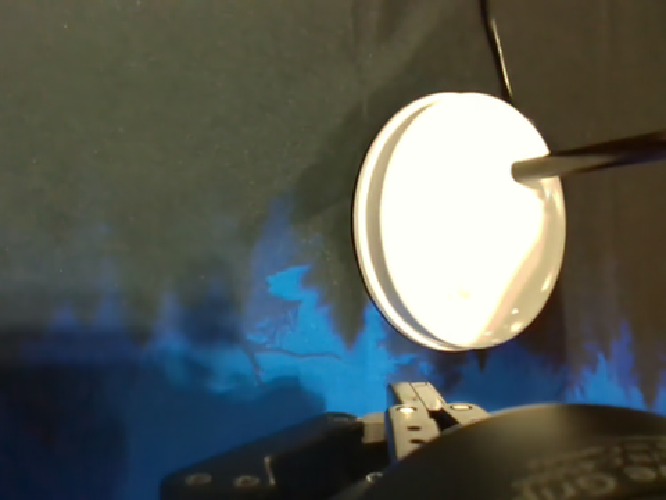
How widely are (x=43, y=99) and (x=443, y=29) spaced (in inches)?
8.76

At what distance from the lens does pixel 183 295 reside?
272 millimetres

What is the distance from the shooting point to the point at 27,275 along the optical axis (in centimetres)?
23.5

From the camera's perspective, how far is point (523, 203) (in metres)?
0.36

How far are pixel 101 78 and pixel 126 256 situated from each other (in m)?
0.07

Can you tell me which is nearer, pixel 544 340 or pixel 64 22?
pixel 64 22

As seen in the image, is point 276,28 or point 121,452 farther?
point 276,28

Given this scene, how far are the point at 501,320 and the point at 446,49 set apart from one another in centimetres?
15.6

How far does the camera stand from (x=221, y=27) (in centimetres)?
28.3

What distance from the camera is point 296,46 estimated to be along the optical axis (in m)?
0.31

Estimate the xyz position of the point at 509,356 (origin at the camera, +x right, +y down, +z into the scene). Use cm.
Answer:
(10.9, 6.6, 39.3)

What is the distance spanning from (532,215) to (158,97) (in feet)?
0.70

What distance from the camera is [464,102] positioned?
1.118 feet

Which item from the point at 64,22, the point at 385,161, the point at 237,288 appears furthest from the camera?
the point at 385,161

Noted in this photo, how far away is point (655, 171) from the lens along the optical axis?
1.593 feet

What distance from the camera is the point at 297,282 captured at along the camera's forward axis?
0.30 meters

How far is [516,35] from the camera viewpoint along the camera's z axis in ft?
1.30

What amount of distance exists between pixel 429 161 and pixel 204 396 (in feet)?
0.53

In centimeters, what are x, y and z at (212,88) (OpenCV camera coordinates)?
(-5.4, -7.3, 28.0)

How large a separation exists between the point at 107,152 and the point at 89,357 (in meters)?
0.08

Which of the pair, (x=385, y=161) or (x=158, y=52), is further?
(x=385, y=161)

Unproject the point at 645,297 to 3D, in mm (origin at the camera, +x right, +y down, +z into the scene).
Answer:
(232, 36, 478)

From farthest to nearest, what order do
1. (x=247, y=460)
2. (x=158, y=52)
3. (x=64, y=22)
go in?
(x=158, y=52)
(x=64, y=22)
(x=247, y=460)
